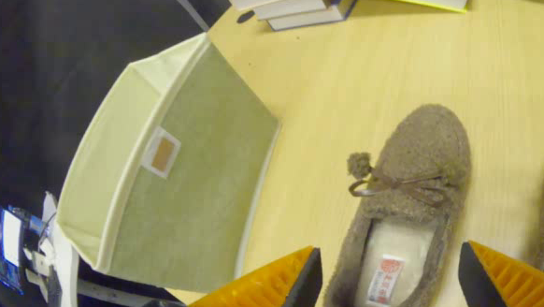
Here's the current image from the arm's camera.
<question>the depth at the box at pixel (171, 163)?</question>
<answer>11.0in, roughly.</answer>
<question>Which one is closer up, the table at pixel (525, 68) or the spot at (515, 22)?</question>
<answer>The table at pixel (525, 68) is nearer the lens.</answer>
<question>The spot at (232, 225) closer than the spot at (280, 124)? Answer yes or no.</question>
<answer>yes</answer>
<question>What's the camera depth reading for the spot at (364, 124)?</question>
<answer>It's about 13.9in away.</answer>
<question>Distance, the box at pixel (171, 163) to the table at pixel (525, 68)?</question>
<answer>16.4in or so.</answer>
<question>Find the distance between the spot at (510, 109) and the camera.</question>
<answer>About 10.0in.</answer>
